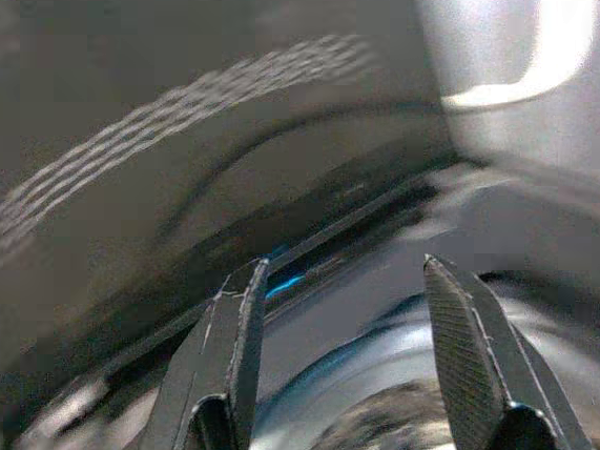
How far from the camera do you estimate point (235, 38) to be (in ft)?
0.893

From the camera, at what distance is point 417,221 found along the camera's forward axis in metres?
0.357

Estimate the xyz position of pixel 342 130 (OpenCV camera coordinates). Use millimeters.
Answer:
(32, -72, 329)

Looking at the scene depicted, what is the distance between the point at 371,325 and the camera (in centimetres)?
39.7

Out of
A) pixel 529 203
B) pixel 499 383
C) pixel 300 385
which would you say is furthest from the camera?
pixel 300 385

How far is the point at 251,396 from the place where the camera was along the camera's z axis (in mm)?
82

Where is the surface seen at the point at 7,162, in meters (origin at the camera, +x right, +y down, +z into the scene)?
(-0.170, -0.036, 0.244)

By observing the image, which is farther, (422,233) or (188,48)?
(422,233)

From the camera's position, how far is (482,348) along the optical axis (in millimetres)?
75

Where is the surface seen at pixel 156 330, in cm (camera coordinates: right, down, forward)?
(-11.1, 8.1, 32.8)

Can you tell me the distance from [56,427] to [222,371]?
0.974ft

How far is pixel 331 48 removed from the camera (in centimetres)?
30.2

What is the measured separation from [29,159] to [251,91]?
143 mm

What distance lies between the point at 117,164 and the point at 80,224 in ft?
0.150

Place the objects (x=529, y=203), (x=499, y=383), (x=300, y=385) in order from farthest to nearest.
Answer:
(x=300, y=385), (x=529, y=203), (x=499, y=383)

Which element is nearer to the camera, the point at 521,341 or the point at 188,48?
the point at 521,341

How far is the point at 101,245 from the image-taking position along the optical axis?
282mm

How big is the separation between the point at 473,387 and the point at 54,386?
32.5 cm

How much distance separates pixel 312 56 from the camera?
29.8cm

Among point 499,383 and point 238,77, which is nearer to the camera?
point 499,383

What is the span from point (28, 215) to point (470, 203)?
313 mm

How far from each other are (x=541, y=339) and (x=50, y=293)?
0.390 m

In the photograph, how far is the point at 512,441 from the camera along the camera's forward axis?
0.070 m
